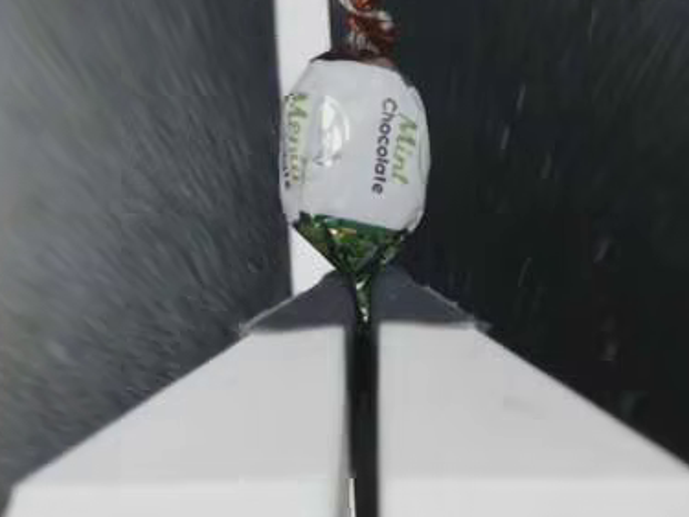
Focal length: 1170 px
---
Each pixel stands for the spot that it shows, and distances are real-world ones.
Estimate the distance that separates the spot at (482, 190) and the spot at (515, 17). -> 1.2in
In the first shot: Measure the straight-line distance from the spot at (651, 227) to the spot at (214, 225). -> 3.1in
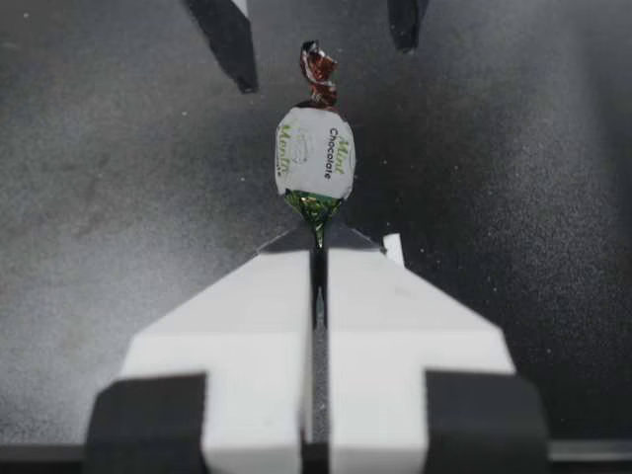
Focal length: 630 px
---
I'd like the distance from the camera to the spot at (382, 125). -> 15.3in
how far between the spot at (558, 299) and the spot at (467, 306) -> 1.8in
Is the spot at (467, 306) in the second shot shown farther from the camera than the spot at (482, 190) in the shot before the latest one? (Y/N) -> Y
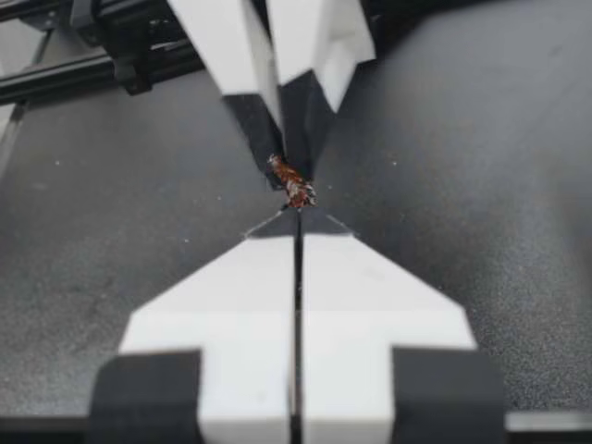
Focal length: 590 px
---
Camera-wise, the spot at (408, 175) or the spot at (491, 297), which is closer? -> the spot at (491, 297)
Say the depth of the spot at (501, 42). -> 19.4in
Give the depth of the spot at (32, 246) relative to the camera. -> 18.0in
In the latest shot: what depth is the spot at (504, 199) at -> 15.4in
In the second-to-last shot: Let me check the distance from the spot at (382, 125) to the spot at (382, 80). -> 1.3in
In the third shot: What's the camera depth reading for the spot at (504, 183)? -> 15.7in
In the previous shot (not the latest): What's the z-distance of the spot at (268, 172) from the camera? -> 15.4in
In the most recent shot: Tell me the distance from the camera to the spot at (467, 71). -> 18.8in
